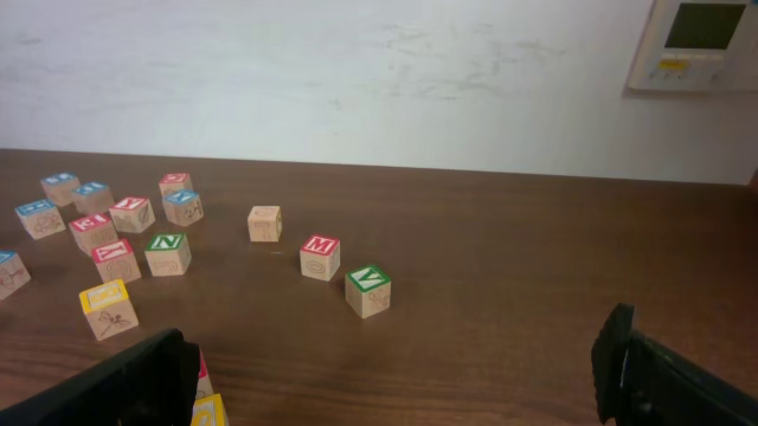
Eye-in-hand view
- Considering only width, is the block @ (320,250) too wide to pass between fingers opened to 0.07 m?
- no
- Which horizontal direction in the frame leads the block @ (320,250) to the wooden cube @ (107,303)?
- left
